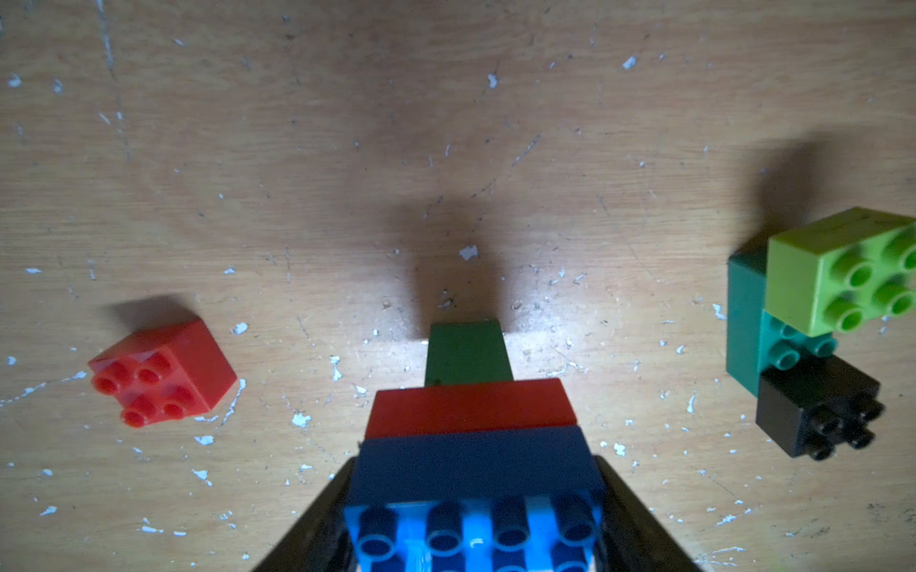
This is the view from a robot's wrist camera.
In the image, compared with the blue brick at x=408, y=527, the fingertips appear higher.
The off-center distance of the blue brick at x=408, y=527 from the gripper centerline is 1.3 centimetres left.
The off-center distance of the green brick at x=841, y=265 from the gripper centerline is 12.1 centimetres right.
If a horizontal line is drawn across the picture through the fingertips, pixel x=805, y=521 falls below it.
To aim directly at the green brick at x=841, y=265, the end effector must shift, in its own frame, up.
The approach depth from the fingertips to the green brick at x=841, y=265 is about 3.4 centimetres.
